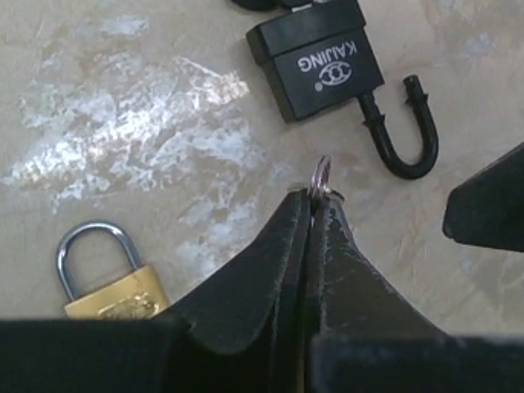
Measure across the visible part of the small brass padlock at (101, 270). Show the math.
Actual span ~ 3.7 cm
Endpoints: (58, 270), (155, 270)
Span in the image = 155 - 58 = 97 px
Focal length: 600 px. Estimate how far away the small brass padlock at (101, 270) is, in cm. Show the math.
Distance = focal length * actual span / span in the image = 600 * 3.7 / 97 = 22.9 cm
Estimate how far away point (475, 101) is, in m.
0.35
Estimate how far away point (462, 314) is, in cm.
31.7
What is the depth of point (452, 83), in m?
0.34
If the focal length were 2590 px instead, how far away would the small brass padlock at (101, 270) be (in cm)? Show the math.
Distance = focal length * actual span / span in the image = 2590 * 3.7 / 97 = 98.8 cm
